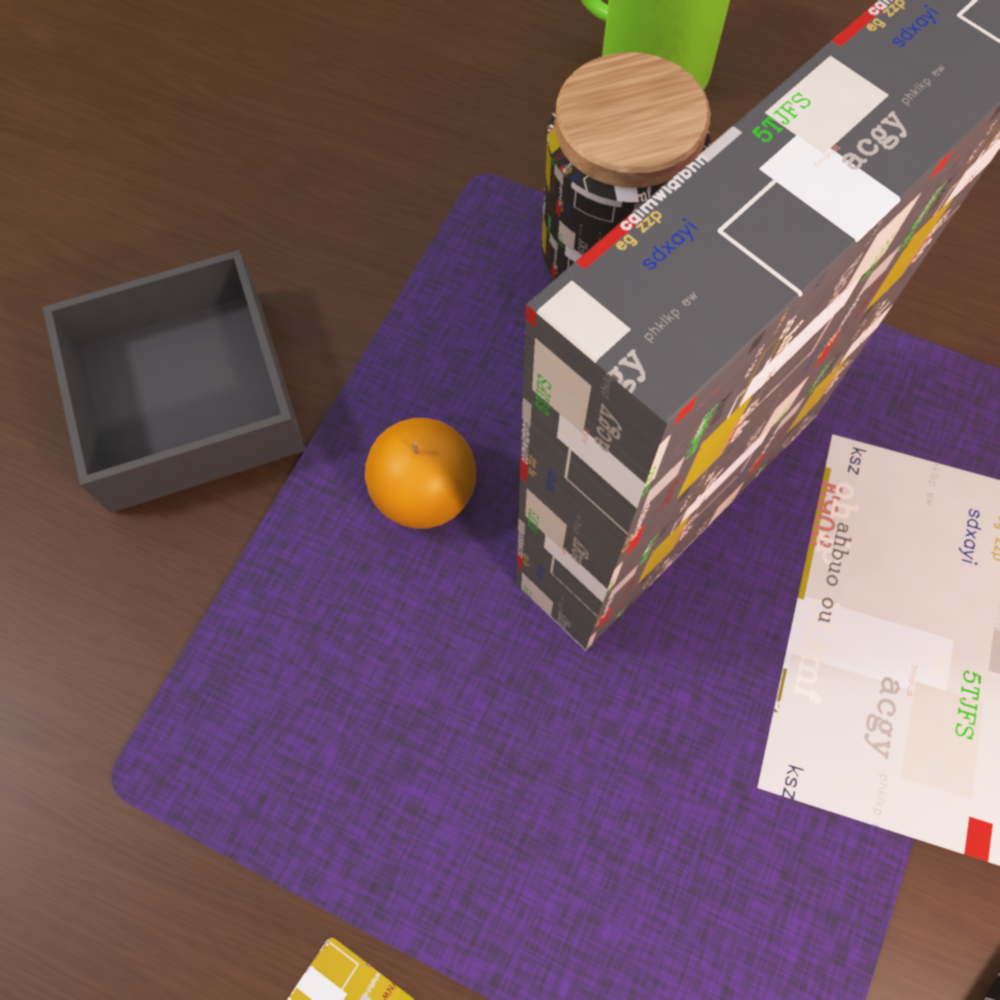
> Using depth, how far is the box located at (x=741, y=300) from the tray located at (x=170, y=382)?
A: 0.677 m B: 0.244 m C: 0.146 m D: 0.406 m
D
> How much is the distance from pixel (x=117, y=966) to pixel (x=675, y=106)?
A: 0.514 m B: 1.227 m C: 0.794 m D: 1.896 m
A
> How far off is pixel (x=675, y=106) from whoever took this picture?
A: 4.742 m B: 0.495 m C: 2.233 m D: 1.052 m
B
